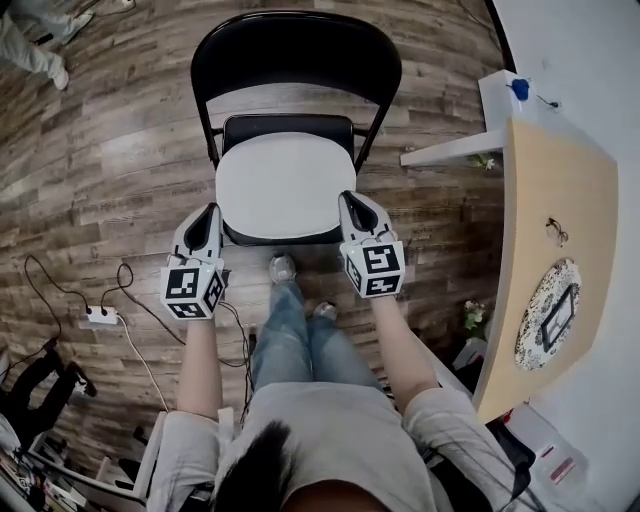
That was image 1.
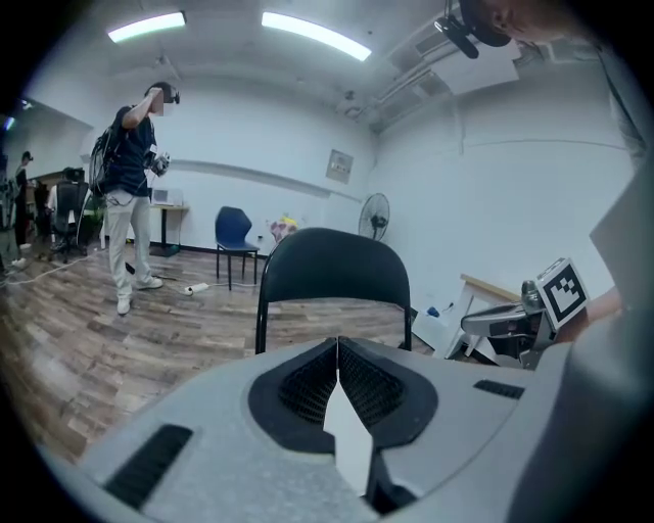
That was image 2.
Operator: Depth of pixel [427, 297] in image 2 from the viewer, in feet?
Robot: The depth of pixel [427, 297] in image 2 is 5.3 feet.
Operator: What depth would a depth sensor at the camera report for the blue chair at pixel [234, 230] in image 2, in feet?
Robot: The depth of the blue chair at pixel [234, 230] in image 2 is 5.3 feet.
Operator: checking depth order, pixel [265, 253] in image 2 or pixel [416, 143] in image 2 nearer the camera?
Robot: From the camera's viewpoint, the closer of pixel [265, 253] in image 2 and pixel [416, 143] in image 2 is pixel [416, 143] in image 2.
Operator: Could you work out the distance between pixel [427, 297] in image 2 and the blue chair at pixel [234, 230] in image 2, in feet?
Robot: A string stretched from pixel [427, 297] in image 2 to the blue chair at pixel [234, 230] in image 2 would measure 7.8 feet.
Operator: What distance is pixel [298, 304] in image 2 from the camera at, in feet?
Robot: The depth of pixel [298, 304] in image 2 is 4.8 feet.
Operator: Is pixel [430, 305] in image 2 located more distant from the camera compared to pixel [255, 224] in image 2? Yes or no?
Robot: no
